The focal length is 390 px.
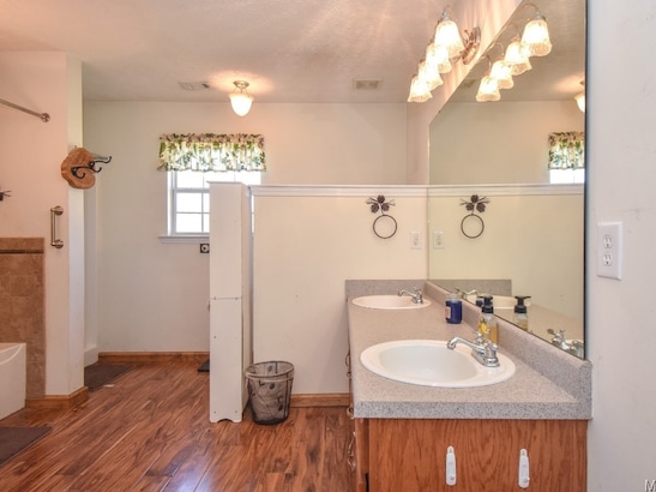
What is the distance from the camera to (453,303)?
1.82 meters

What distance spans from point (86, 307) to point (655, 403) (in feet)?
13.8

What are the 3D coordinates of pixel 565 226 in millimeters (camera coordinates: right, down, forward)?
(664, -55, 1058)

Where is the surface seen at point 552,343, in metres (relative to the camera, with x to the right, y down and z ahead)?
(0.65, 0.28, 1.10)

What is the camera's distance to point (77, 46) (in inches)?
107

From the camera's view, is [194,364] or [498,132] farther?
[194,364]

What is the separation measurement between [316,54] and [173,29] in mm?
948

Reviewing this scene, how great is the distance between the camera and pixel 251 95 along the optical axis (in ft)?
11.8

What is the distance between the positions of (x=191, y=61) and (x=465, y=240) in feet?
7.87

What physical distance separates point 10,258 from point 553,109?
136 inches

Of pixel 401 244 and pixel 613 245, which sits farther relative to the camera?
pixel 401 244

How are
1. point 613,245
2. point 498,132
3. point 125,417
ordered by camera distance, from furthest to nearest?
point 125,417 > point 498,132 > point 613,245

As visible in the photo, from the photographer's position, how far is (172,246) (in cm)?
381

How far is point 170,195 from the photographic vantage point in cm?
385

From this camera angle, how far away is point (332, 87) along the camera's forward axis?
11.1ft

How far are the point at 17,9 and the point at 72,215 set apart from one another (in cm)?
129

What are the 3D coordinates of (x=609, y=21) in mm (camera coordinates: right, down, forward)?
(630, -502, 842)

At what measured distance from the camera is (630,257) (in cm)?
78

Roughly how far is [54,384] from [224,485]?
174 cm

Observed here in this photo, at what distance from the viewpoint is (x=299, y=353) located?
9.03 ft

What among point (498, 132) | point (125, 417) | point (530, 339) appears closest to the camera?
point (530, 339)

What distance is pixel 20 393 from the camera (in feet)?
9.01

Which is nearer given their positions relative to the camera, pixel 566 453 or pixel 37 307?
pixel 566 453
